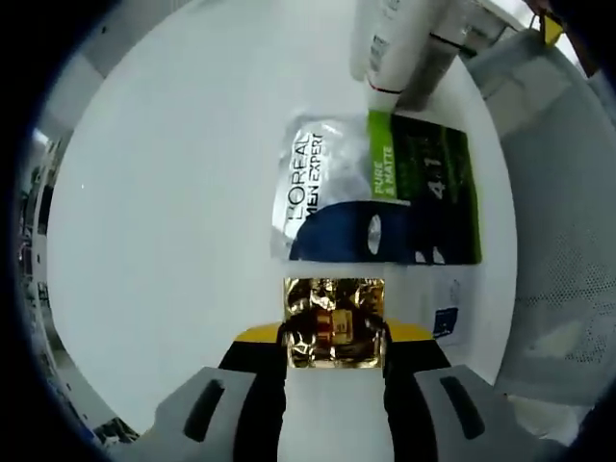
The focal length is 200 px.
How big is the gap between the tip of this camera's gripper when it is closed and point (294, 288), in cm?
2.6

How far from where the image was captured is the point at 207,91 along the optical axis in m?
0.146

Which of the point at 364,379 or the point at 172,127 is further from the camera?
the point at 172,127

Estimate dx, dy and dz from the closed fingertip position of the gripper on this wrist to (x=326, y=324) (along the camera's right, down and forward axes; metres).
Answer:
(0.002, 0.007, 0.002)

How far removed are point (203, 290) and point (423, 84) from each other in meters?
0.225

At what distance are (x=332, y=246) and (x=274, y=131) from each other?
0.324ft

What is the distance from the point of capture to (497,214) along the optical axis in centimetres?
13.6

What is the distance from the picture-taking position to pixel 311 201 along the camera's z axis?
13.1 centimetres

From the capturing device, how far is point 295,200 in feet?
0.433

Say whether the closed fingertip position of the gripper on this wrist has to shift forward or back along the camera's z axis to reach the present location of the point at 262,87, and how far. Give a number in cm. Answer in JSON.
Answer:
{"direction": "forward", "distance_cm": 2.1}

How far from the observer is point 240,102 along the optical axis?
0.143m

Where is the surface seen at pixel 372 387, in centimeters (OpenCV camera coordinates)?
(3.3, 11.2, 11.9)

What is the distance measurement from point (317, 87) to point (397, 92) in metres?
0.075

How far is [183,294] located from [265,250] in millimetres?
79

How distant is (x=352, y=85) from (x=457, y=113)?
11.0 centimetres

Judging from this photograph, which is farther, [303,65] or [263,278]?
[303,65]

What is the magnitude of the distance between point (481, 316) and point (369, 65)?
20.9 centimetres

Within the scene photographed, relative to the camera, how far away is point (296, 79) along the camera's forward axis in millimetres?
147

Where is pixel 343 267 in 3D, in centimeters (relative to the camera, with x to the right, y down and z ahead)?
(1.0, 1.9, 12.9)

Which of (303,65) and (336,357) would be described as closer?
(336,357)

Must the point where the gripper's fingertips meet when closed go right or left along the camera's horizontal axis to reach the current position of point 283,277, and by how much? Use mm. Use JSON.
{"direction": "left", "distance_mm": 26}

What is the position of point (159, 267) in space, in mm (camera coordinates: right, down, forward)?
(-141, 25, 126)

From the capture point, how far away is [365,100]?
14.3cm

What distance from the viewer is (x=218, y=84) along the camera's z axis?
0.482ft

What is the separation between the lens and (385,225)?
0.424ft
